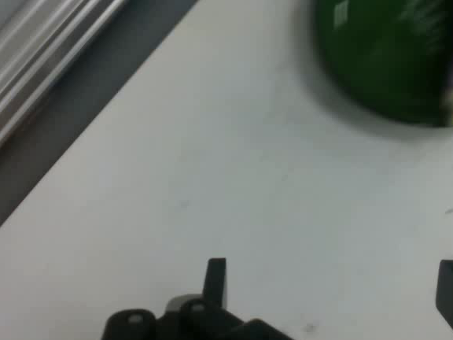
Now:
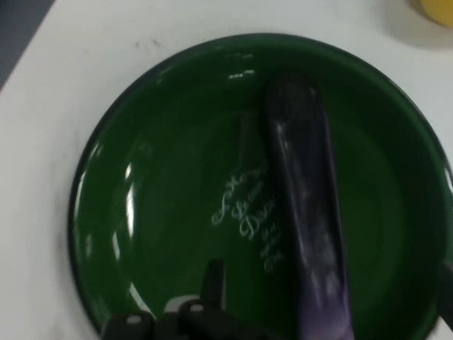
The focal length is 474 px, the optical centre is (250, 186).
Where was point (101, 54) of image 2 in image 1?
out of view
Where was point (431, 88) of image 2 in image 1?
out of view
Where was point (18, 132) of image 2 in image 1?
out of view
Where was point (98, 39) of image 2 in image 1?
out of view
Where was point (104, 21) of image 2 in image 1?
out of view
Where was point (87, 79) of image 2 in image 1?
out of view
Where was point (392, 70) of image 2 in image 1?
out of view
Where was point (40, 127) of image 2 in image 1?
out of view
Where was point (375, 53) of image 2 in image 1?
out of view
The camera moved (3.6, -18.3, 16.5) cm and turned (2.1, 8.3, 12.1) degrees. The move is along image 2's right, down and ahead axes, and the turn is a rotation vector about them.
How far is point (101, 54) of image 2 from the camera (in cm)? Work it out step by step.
Match in image 1: out of view, so can't triangulate
Depth by eye ≈ 32.7 cm
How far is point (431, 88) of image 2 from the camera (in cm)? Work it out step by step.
Match in image 1: out of view, so can't triangulate
Depth by eye ≈ 33.0 cm
